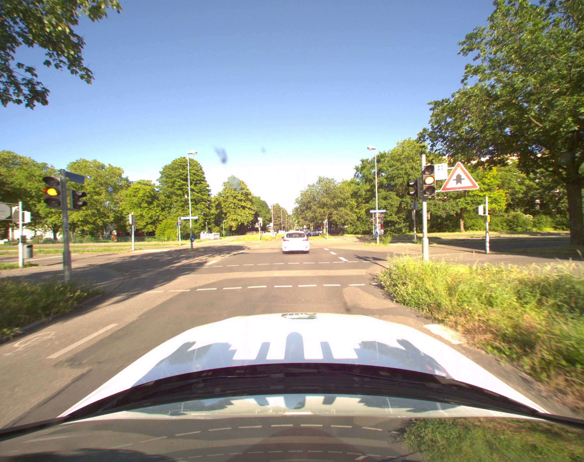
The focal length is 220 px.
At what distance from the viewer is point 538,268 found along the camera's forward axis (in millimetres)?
4519

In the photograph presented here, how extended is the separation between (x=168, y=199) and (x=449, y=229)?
5824 cm

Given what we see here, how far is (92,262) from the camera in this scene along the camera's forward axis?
13.0 metres

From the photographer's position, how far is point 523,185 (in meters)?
47.0

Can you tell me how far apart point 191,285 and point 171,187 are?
45.7 meters

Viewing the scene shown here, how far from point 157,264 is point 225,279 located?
250 inches

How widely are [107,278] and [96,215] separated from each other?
3490 cm

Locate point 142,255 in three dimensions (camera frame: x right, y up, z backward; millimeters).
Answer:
(-11185, -1854, -15867)

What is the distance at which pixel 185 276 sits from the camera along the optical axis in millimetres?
7816

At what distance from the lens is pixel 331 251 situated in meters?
15.2

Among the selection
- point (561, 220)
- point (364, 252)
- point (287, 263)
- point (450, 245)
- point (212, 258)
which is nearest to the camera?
point (287, 263)

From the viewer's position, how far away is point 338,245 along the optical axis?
21.2 metres

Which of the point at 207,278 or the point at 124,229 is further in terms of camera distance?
the point at 124,229

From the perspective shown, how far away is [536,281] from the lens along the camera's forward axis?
388 centimetres

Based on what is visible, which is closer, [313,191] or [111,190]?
[313,191]

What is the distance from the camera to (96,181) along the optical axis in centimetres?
5054

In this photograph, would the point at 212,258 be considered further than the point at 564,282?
Yes

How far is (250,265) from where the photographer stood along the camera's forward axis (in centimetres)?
994

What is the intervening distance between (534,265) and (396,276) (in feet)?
9.05

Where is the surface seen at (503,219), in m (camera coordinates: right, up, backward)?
(41.67, 1.99, -43.90)

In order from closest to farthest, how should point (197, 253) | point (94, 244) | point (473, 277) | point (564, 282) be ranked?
point (564, 282) < point (473, 277) < point (197, 253) < point (94, 244)

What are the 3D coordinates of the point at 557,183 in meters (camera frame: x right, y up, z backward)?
(14.70, 2.55, -12.30)

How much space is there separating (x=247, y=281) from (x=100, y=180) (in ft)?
201
